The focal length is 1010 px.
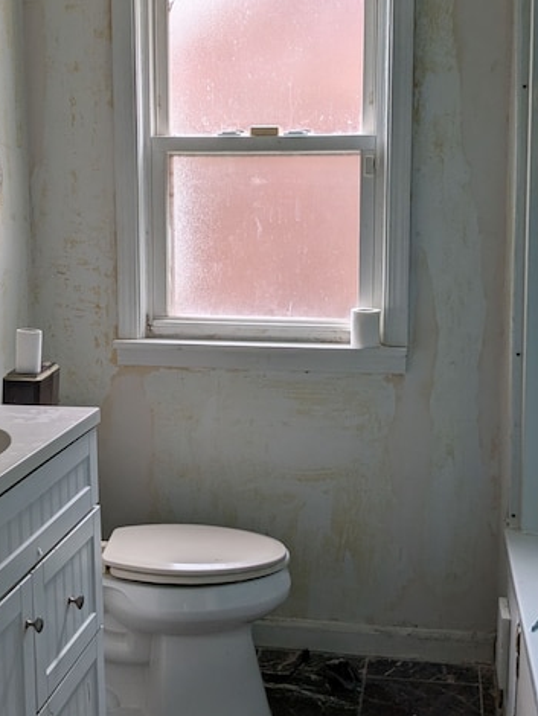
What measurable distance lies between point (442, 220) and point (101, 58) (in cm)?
104

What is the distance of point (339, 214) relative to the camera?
9.17 feet

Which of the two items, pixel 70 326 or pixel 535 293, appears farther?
pixel 70 326

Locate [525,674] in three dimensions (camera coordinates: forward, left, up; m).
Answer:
(2.07, -0.51, -0.63)

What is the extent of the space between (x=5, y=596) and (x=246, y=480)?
1266mm

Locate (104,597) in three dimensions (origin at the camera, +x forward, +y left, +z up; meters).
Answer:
(2.45, 0.40, -0.57)

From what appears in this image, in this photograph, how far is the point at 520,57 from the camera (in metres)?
2.47

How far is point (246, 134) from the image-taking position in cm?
278

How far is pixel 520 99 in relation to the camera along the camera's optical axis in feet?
8.05

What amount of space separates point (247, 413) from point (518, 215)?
924mm

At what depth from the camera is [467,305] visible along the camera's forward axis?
107 inches

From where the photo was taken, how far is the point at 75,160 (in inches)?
111

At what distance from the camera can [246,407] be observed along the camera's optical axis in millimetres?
2855

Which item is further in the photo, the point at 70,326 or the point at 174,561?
the point at 70,326

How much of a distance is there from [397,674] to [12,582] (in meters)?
1.43

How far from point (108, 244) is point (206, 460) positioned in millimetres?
677

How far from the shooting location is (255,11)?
275 centimetres

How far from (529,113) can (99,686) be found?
5.41ft

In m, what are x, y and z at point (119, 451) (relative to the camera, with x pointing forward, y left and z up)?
(2.95, 0.44, -0.27)

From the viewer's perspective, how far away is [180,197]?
9.39 feet
